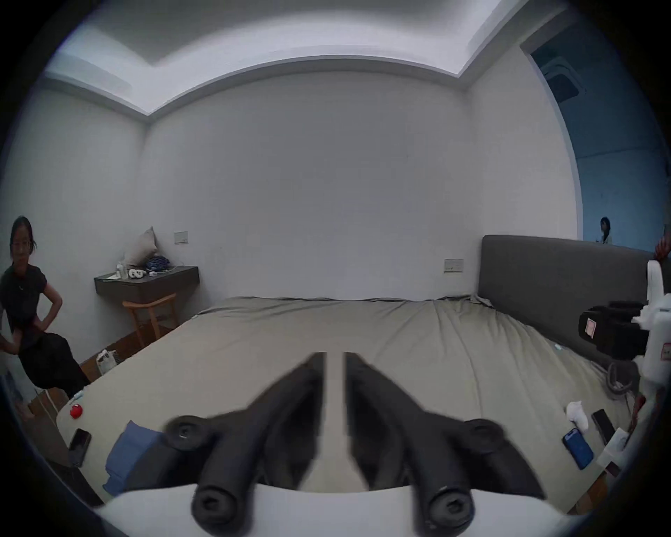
Estimate the distance from the camera to pixel (246, 273). (Unit: cm) -> 139
For this image, is pixel (256, 211) less than 300 cm away from the camera? (Y/N) -> Y.
How far are pixel (348, 235) and pixel (235, 273) from each other (cm)? -> 90
Taking 300 cm as the threshold, is pixel (235, 273) beyond it from the camera? (Y/N) -> N.
Pixel (367, 260) is how far from the camera (cm)? -> 135
Say how far pixel (367, 260) is from pixel (246, 273). (Unit: cm) -> 89
